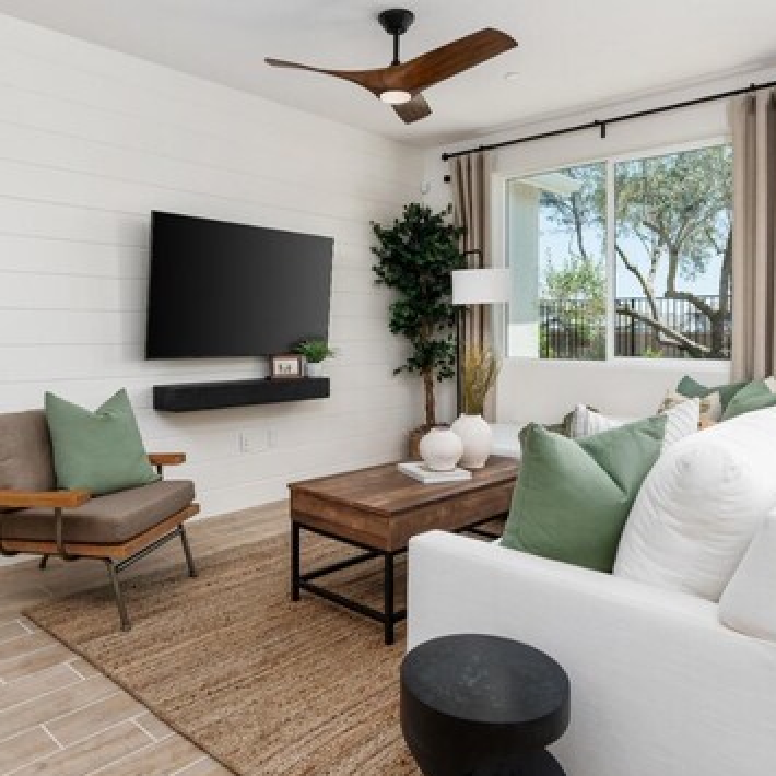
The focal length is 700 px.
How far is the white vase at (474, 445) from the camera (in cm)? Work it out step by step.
Endpoints: (472, 414), (472, 470)
Physical span ≈ 26.0 cm
Apparent span = 470 − 414 = 56 px
Depth = focal length × physical span ÷ apparent span = 700 × 26.0 ÷ 56 = 325.0 cm
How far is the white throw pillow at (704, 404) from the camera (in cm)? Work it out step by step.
Endpoints: (659, 408), (722, 410)
Physical span ≈ 31.6 cm
Apparent span = √((722 − 659)² + (410 − 408)²) = 63 px
Depth = focal length × physical span ÷ apparent span = 700 × 31.6 ÷ 63 = 351.1 cm
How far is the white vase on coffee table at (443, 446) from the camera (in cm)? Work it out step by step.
Endpoints: (418, 448), (463, 448)
Physical span ≈ 20.0 cm
Apparent span = 463 − 418 = 45 px
Depth = focal length × physical span ÷ apparent span = 700 × 20.0 ÷ 45 = 311.1 cm
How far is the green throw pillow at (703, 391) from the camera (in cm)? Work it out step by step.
Endpoints: (674, 389), (747, 382)
Physical span ≈ 40.4 cm
Apparent span = √((747 − 674)² + (389 − 382)²) = 73 px
Depth = focal length × physical span ÷ apparent span = 700 × 40.4 ÷ 73 = 387.4 cm
